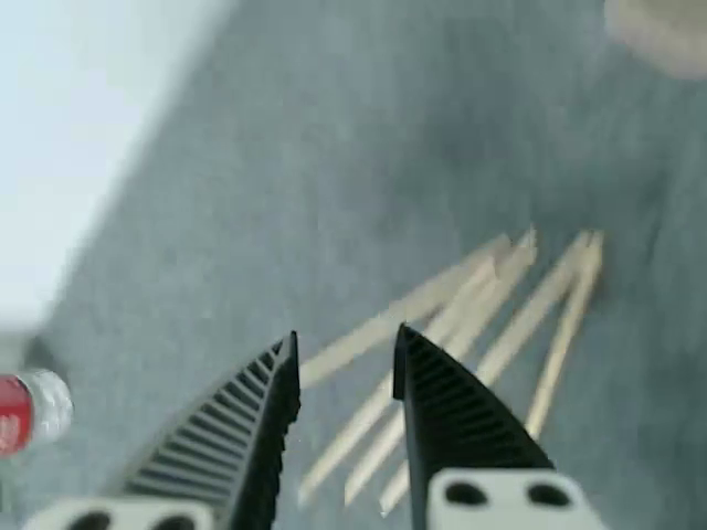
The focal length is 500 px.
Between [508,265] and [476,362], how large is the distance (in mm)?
60

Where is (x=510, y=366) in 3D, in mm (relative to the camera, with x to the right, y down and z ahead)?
(90, 53, 280)

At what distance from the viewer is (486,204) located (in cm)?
30.8

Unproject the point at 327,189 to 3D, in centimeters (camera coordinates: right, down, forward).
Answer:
(-1.7, -6.2, 37.7)

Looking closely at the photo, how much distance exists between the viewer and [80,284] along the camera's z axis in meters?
0.489

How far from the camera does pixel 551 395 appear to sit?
0.869 ft

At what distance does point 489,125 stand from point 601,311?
0.438 ft

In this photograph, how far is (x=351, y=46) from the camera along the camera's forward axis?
398 mm

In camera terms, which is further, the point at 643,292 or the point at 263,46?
the point at 263,46

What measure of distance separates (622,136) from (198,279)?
32.7 centimetres

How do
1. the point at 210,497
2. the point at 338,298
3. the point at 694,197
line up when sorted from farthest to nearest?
the point at 338,298 → the point at 694,197 → the point at 210,497

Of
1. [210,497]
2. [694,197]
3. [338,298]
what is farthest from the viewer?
[338,298]

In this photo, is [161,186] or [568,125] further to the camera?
[161,186]

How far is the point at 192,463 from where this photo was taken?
0.278 ft

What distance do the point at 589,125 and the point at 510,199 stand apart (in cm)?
5.8

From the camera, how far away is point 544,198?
289 mm

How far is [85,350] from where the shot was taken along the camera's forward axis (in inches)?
19.02

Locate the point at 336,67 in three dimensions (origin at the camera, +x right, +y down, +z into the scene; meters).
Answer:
(-0.011, -0.163, 0.400)

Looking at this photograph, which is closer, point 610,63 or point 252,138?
point 610,63

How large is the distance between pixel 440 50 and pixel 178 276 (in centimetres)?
28.1

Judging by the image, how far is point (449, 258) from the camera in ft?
1.032

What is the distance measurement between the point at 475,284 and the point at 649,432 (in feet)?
0.378

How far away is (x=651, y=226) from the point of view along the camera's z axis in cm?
25.7
